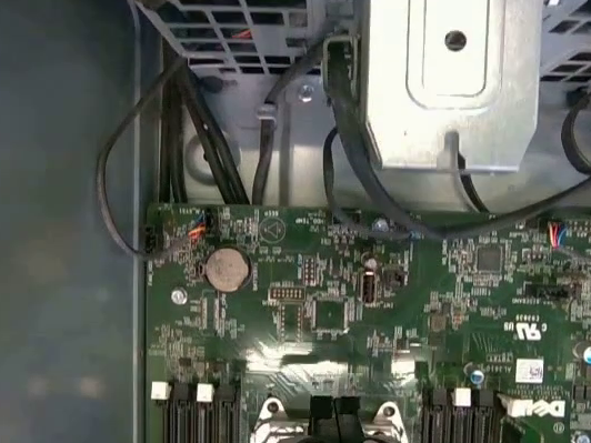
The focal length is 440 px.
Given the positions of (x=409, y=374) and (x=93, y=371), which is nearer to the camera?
(x=93, y=371)

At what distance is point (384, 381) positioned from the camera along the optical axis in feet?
0.673

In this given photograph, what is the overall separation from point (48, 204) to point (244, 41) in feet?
0.309

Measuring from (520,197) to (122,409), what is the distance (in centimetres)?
21.3

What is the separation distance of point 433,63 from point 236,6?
68 millimetres

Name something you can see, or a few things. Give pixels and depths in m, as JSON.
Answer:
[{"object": "metal drive cage", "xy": [451, 73], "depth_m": 0.123}]

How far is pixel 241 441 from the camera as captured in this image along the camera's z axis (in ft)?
0.683

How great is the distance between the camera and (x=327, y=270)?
8.15 inches

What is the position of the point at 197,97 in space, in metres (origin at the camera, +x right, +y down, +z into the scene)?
(-0.047, -0.059, 0.214)

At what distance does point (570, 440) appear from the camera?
0.201 m

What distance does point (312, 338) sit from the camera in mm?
207

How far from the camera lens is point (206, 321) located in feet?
0.689

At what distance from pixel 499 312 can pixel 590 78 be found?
4.53 inches

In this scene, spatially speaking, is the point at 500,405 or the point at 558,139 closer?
the point at 500,405

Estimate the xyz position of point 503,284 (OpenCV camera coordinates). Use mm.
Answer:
(98, 30, 203)

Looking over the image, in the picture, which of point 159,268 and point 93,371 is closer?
point 93,371

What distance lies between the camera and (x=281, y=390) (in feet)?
0.682

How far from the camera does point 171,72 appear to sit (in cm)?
19.6
